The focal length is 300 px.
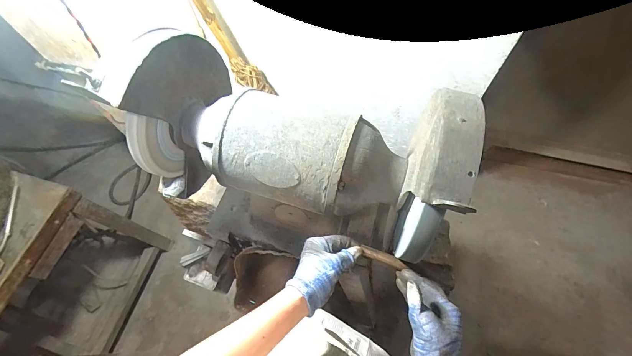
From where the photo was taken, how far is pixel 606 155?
136.7 cm

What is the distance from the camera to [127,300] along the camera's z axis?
1238 millimetres

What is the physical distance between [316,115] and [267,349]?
0.299 meters

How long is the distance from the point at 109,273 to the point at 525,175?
6.530ft

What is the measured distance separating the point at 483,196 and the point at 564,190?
1.220 ft

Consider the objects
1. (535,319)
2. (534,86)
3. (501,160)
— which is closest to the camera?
(535,319)

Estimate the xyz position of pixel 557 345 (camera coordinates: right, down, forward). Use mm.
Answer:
(917, 635, 1146)

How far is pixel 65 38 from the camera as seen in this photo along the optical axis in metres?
0.819

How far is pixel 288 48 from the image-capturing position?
1.228 metres

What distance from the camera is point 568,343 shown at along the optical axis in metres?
1.148

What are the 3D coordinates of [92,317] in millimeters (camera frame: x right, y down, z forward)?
(-986, 616, 1331)

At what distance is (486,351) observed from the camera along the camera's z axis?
44.68 inches

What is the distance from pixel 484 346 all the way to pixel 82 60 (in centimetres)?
166.1

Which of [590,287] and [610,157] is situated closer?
[590,287]

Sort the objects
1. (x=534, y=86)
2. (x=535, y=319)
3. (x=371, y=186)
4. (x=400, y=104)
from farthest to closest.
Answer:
1. (x=534, y=86)
2. (x=535, y=319)
3. (x=400, y=104)
4. (x=371, y=186)

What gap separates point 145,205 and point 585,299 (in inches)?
77.70

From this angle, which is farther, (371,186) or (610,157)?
(610,157)

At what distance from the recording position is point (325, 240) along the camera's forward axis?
443 millimetres

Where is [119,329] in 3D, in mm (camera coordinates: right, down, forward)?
(-806, 622, 1242)

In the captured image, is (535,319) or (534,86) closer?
(535,319)

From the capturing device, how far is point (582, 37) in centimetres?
114.6

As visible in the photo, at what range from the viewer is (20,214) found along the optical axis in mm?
829

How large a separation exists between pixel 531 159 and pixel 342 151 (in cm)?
148.0
